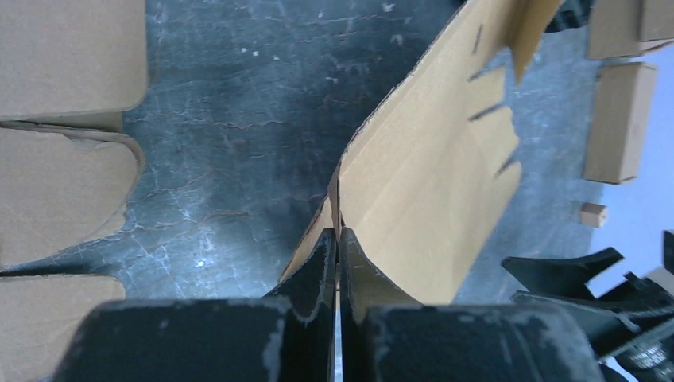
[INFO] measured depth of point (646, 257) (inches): 24.3
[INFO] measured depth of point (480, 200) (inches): 15.3
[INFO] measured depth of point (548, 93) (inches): 17.5
